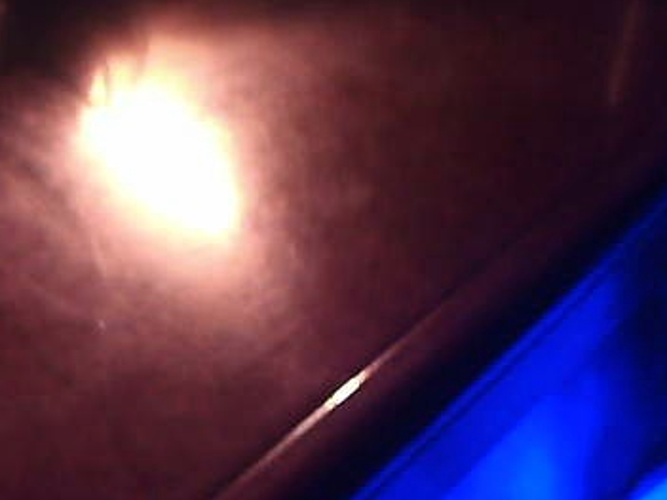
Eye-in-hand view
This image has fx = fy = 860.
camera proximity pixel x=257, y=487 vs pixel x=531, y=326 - Pixel x=257, y=487
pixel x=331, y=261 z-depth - 9.2 inches
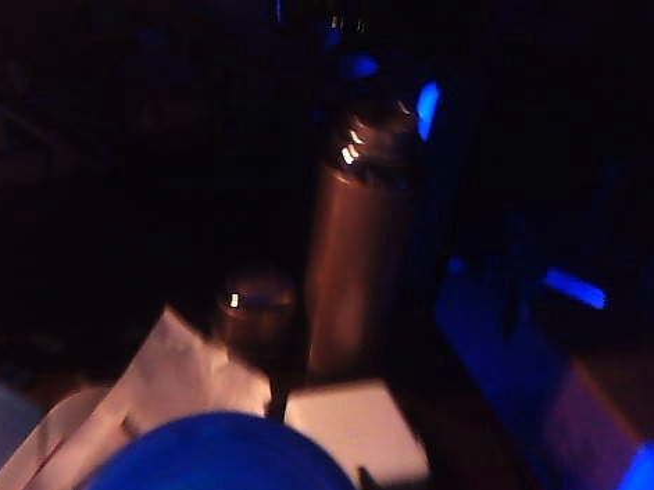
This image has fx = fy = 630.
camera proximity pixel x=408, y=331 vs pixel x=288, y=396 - Pixel x=288, y=396
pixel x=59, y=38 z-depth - 26.5 inches
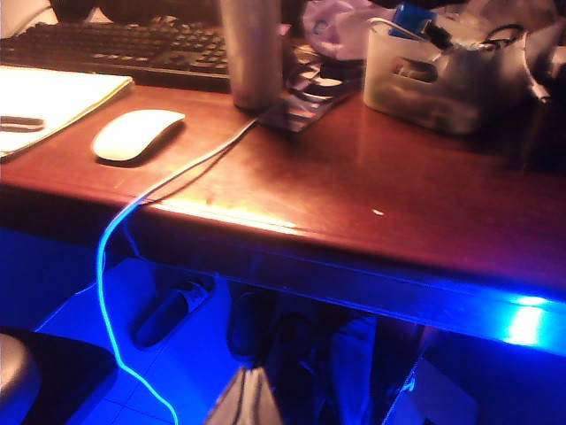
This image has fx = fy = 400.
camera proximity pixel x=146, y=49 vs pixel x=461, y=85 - Pixel x=461, y=85
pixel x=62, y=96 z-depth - 20.5 inches
